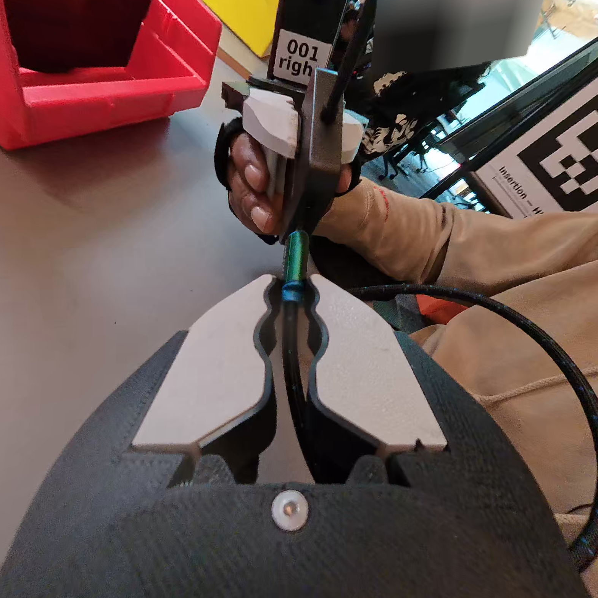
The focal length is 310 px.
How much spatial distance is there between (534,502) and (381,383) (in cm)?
3.4

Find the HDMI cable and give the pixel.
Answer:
[576, 390]

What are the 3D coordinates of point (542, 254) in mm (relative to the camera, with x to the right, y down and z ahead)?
(296, -54, 380)

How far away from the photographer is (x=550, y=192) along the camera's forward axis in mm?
580

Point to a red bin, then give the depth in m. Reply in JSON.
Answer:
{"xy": [92, 108], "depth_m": 0.213}

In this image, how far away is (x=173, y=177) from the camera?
11.68 inches

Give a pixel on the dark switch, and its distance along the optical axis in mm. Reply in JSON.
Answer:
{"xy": [316, 156], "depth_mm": 117}

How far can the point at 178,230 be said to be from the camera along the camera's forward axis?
268mm

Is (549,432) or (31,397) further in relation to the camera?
(549,432)

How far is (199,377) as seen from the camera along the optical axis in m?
0.078

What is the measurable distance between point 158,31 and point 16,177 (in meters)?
0.214

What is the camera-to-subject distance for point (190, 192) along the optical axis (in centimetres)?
30.2

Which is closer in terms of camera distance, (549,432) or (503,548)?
(503,548)

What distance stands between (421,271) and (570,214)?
184mm

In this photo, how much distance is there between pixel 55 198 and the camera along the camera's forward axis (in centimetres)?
21.1

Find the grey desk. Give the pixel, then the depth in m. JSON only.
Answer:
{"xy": [65, 290], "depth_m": 0.186}

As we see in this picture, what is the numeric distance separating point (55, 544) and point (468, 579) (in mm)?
62

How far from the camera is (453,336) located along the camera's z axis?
37.3 cm

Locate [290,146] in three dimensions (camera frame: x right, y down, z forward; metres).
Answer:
(-0.004, -0.067, 0.136)

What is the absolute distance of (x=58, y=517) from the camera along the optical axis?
0.051 metres

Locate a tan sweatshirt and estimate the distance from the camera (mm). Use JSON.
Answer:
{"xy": [560, 271], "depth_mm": 363}

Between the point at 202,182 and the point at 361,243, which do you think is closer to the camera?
the point at 202,182
